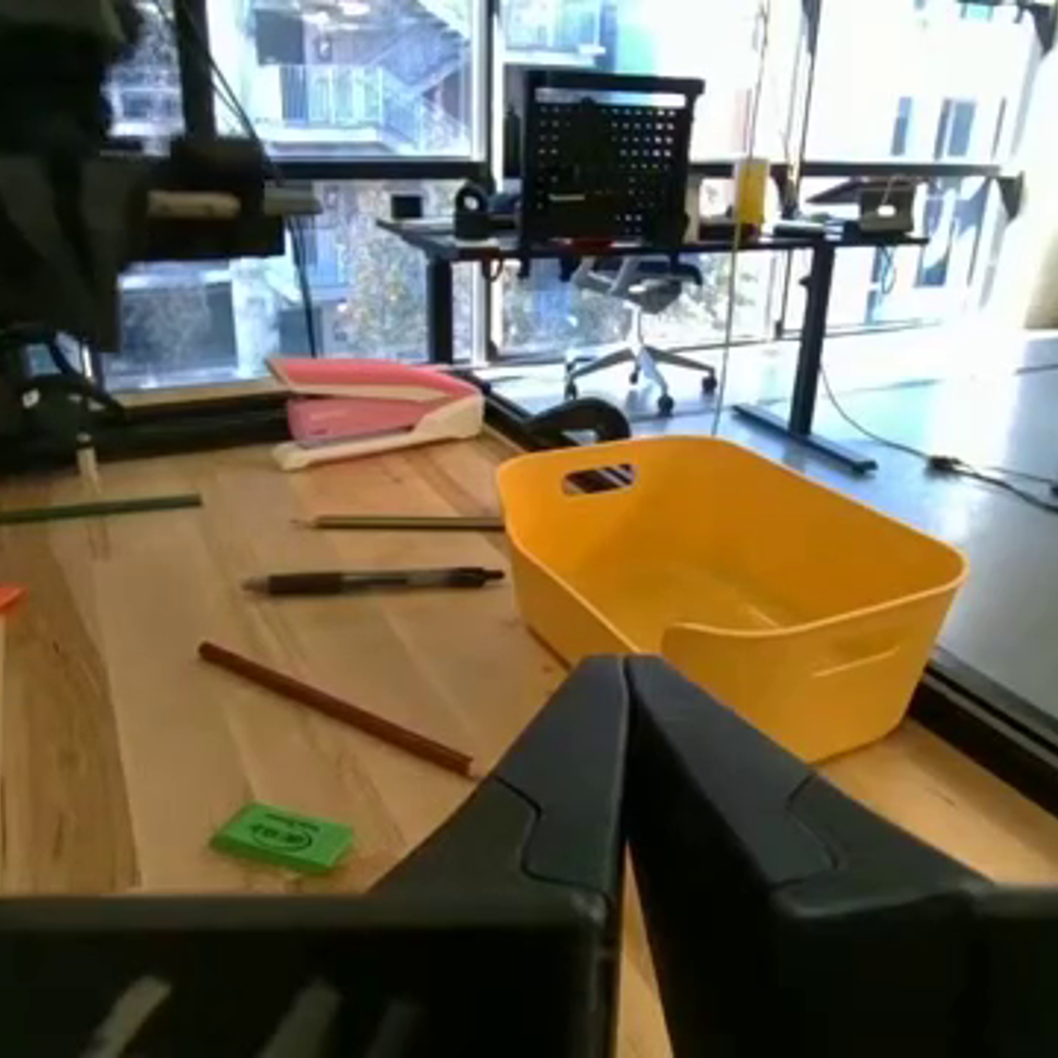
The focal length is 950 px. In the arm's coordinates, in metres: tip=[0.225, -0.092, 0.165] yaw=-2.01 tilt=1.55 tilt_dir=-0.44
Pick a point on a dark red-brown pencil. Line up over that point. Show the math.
Dark red-brown pencil: at (224, 659)
Where the gripper would land: below the picture
Gap right in the picture ≈ -0.155 m
Gap up in the picture ≈ 0.305 m
Picture right, in the arm's axes = (cos(yaw), sin(yaw)) = (cos(-2.01), sin(-2.01)) = (-0.425, -0.905)
Picture up, in the arm's axes = (-sin(yaw), cos(yaw)) = (0.905, -0.425)
Move = gap right × picture right + gap up × picture up = -0.155 × (-0.425, -0.905) + 0.305 × (0.905, -0.425) = (0.342, 0.011) m
New position = tip + move = (0.225, -0.092) + (0.342, 0.011) = (0.567, -0.081) m
Length of the move = √(0.342² + 0.011²) = 0.342 m
Lined up to begin with (within 0.02 m)? 0.342 ≥ 0.02, so no
